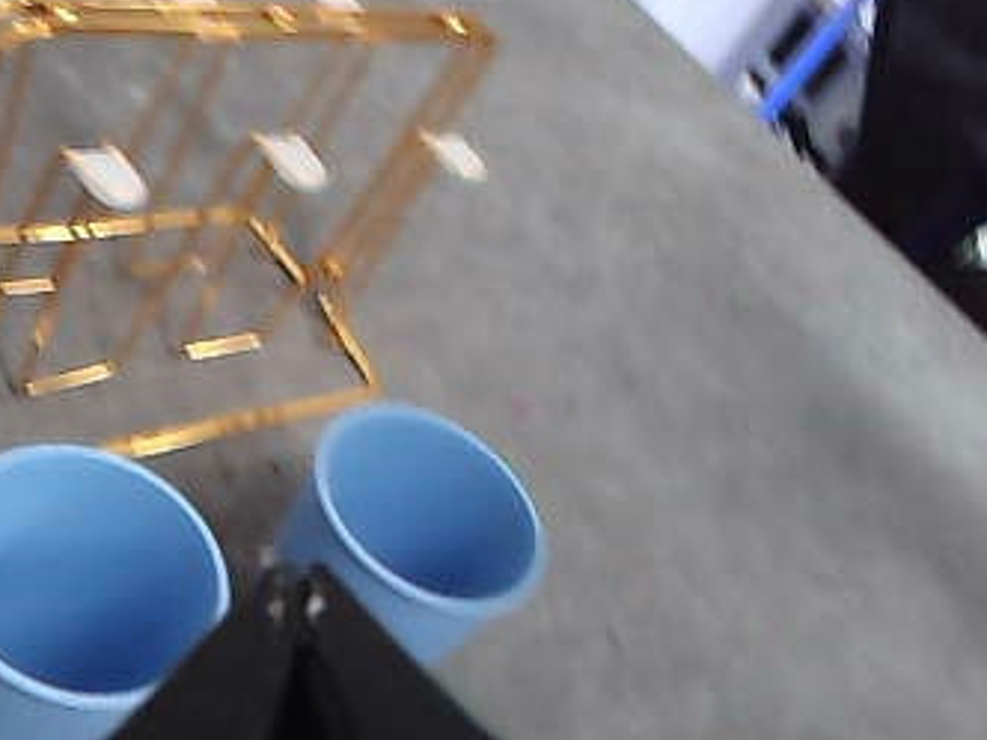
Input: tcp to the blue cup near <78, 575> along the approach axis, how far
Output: 25.0 centimetres
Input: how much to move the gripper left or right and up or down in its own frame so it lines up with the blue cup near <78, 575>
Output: Left by 6.7 centimetres and down by 14.3 centimetres
